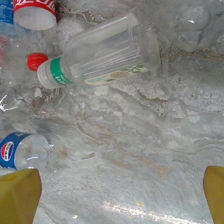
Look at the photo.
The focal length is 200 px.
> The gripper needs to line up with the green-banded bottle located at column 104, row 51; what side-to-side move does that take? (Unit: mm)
17 millimetres to the left
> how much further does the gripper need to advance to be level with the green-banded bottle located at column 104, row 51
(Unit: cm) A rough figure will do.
14 centimetres
